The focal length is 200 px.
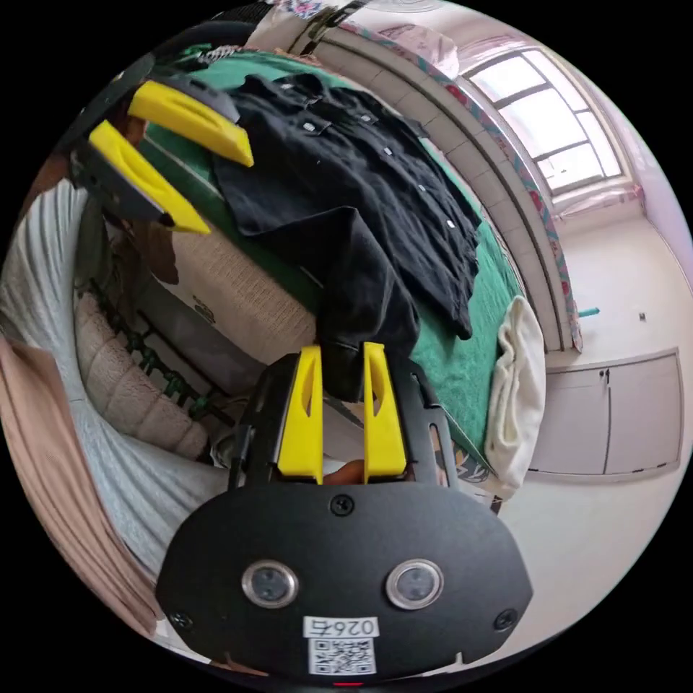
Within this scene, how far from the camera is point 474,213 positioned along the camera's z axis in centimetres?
47.2

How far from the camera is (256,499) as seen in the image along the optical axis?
0.044 m

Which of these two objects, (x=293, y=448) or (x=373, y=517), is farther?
(x=293, y=448)

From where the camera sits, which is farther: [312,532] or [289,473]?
[289,473]

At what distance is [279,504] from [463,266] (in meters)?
0.463

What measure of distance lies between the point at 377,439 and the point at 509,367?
0.523 metres

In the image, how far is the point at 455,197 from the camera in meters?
0.445

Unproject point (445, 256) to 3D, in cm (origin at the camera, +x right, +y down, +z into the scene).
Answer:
(17.8, -17.2, 32.1)

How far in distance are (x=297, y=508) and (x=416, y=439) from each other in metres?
0.047

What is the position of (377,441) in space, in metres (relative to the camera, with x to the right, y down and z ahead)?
(0.011, 0.032, 0.068)

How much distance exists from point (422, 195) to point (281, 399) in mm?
438

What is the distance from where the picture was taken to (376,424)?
0.242 ft

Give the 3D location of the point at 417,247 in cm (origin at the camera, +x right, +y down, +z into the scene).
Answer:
(10.8, -16.1, 27.9)

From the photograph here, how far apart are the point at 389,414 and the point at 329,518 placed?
0.149 ft

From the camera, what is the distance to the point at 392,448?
2.59 inches

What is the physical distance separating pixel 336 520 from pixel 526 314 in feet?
2.455

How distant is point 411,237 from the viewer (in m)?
0.274

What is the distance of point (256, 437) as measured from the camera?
0.068 m

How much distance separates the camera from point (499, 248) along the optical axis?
63.5 cm

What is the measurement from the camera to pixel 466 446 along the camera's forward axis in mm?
336

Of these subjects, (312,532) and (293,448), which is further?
(293,448)
